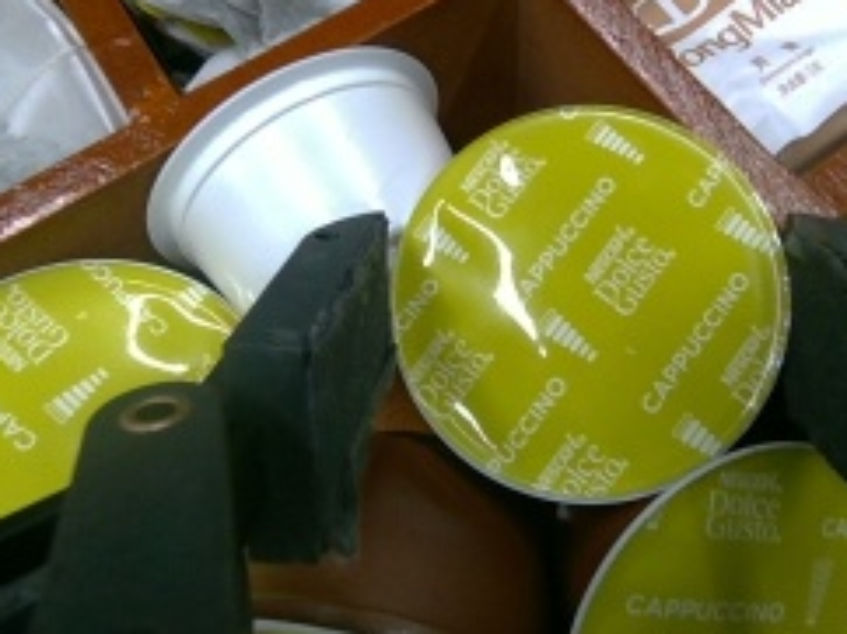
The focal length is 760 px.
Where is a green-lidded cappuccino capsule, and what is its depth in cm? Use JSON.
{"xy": [589, 299], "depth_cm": 10.0}
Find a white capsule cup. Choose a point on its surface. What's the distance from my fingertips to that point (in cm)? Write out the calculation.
Where the fingertips would meet: at (576, 261), depth ≈ 11.2 cm
White capsule cup: at (302, 166), depth ≈ 10.8 cm
Ahead = object depth − fingertip depth = 10.8 − 11.2 = -0.4 cm
Right of the fingertips ≈ -3.9 cm
Down from the fingertips ≈ -1.4 cm
Distance = √(ahead² + right² + down²) = √((-0.4)² + (-3.9)² + (-1.4)²) = 4.2 cm
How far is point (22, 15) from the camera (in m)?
0.122
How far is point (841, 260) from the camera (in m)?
0.079
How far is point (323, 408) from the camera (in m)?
0.068
